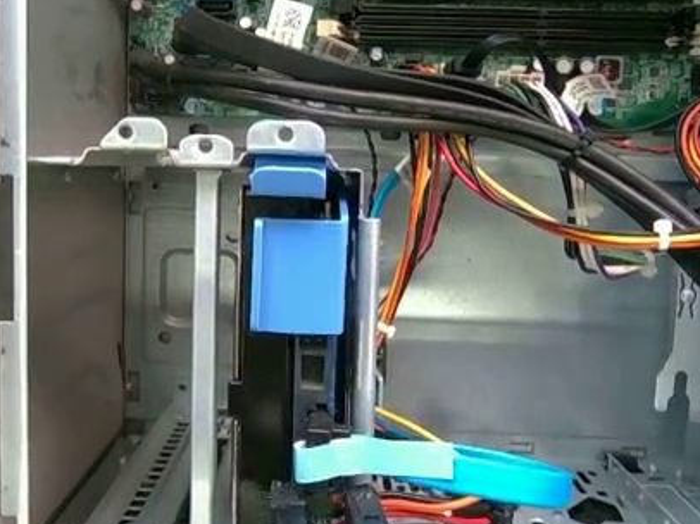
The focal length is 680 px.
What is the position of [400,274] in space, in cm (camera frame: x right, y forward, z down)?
(1.8, 24.9, 0.4)

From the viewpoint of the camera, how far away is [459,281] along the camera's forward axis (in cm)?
32.0

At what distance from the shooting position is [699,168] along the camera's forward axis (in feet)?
0.84

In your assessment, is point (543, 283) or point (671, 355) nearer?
point (671, 355)

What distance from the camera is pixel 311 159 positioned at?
15.3 cm

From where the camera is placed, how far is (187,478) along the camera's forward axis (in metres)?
0.25

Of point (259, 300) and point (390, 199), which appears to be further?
point (390, 199)

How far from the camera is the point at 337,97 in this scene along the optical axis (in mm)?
219

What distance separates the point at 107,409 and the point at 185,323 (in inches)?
2.08

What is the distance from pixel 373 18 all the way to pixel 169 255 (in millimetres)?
138

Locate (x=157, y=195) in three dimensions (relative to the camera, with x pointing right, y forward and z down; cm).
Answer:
(-8.8, 30.5, -3.0)

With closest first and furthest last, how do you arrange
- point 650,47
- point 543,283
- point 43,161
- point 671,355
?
point 43,161 → point 671,355 → point 650,47 → point 543,283

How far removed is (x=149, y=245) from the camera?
308 mm

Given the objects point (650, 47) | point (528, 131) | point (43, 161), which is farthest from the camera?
point (650, 47)

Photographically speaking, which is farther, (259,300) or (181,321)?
(181,321)

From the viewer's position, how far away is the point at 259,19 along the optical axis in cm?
28.2

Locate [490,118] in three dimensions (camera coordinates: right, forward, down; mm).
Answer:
(46, 229, -48)

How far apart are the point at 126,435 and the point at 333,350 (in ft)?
0.56

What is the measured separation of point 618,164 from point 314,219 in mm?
123

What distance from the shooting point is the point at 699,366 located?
26.6cm

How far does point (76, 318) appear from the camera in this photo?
0.24 m

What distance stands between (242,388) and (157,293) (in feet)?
0.53

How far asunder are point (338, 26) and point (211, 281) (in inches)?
5.92
